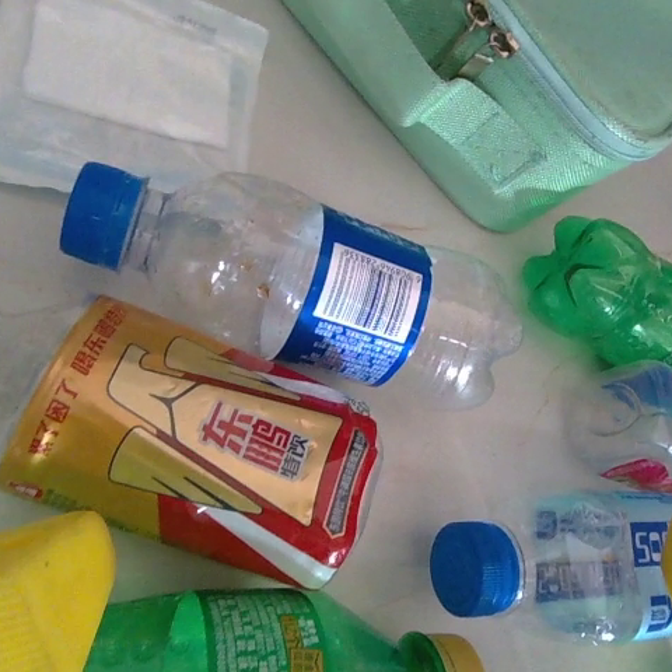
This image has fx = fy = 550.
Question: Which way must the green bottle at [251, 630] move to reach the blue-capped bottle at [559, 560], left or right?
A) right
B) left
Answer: A

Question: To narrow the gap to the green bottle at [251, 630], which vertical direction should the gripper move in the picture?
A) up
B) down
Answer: B

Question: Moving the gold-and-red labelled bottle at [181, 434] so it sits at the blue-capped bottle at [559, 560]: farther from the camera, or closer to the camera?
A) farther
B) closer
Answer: A

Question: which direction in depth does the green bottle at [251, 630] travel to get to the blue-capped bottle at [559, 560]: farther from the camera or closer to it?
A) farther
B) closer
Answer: A

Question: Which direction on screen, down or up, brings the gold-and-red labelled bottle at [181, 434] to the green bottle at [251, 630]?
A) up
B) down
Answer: B

